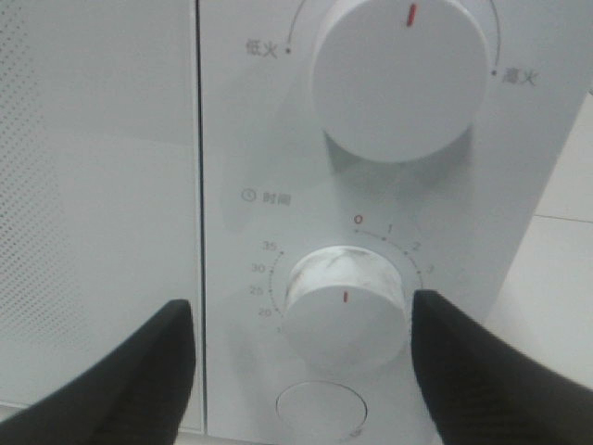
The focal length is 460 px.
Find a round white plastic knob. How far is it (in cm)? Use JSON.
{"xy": [400, 69], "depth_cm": 9.3}
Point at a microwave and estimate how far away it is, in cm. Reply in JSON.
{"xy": [287, 166], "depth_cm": 12.4}
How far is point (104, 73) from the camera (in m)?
0.116
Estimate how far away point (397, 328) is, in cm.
13.0
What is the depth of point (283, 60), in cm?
11.0
